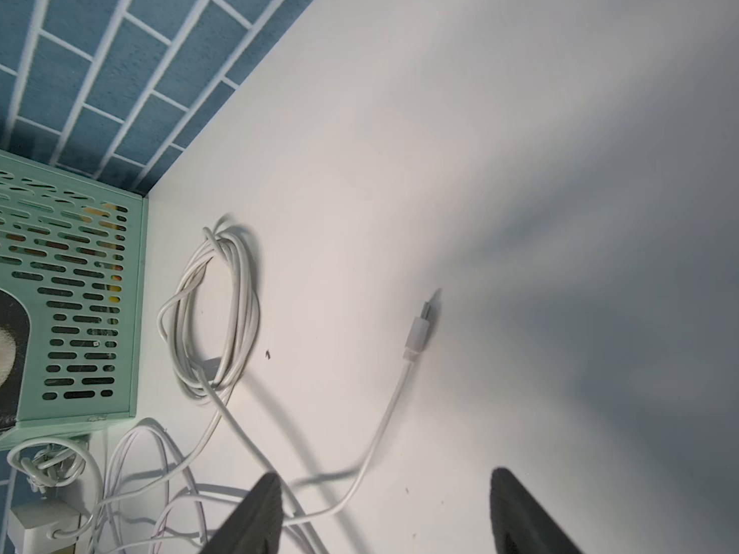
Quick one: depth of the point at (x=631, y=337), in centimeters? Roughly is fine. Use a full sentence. Seen from the camera, the point at (x=631, y=337) lies at a depth of 11 cm.
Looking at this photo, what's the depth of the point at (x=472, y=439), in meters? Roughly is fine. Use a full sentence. In this image, the depth of the point at (x=472, y=439) is roughly 0.13 m.
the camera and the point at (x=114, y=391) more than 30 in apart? No.
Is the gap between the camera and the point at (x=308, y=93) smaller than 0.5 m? Yes.
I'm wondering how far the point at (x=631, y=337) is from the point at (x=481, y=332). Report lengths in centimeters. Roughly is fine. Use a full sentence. The vector from the point at (x=481, y=332) to the point at (x=631, y=337) has a length of 5 cm.
